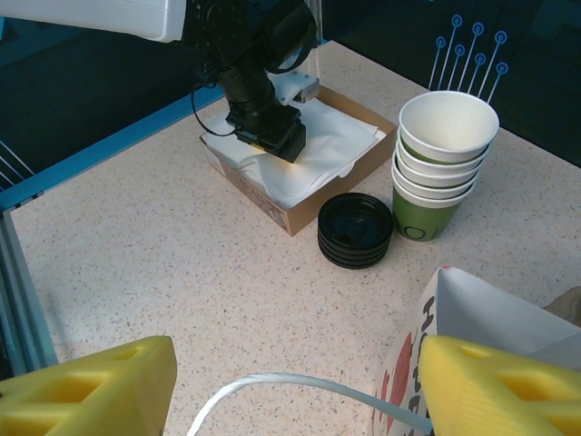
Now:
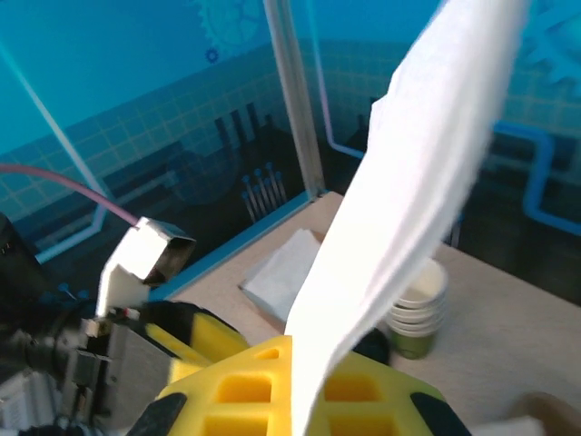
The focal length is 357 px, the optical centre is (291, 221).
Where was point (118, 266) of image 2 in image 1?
out of view
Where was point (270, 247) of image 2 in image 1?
hidden
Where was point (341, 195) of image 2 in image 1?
[343, 47]
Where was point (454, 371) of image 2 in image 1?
[466, 259]
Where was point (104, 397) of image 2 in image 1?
out of view
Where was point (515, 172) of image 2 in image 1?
out of view
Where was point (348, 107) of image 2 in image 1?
out of view
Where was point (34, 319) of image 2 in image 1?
out of view
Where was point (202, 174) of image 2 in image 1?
out of view
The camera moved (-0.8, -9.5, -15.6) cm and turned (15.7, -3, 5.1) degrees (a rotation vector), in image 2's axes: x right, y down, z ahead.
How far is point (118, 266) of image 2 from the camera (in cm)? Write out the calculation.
Match in image 1: out of view, so can't triangulate
Estimated depth ≈ 24.8 cm
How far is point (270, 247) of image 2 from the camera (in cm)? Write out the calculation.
Match in image 1: hidden, so can't triangulate
Estimated depth ≈ 87.5 cm
